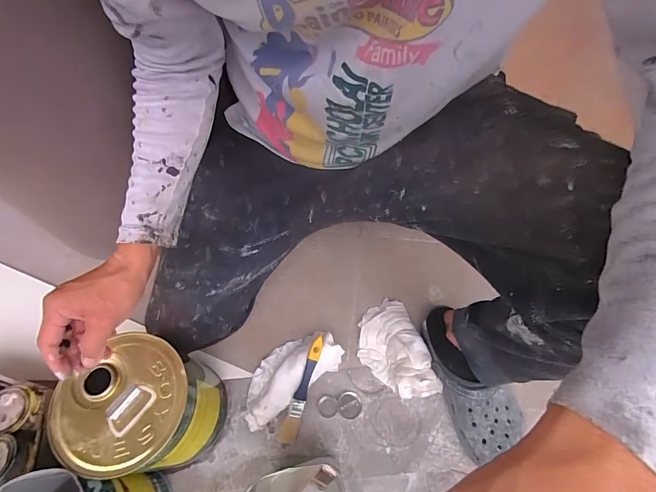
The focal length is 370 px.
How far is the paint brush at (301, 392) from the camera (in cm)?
60.4
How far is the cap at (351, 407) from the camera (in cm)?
62.4
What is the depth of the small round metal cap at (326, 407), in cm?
62.2
